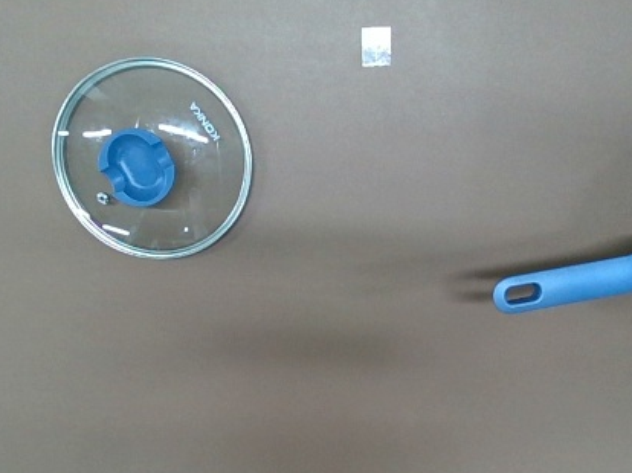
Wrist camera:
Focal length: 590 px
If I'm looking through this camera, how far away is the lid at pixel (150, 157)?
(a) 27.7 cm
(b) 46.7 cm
b
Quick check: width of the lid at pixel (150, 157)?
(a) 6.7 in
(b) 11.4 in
a
